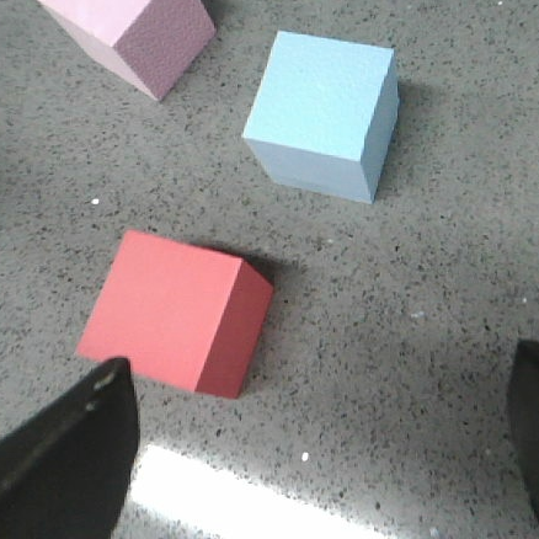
<question>How far is the block near 180,308 from the end effector fingertips? Use mm. A rough figure will do.</question>
<answer>Roughly 167 mm</answer>
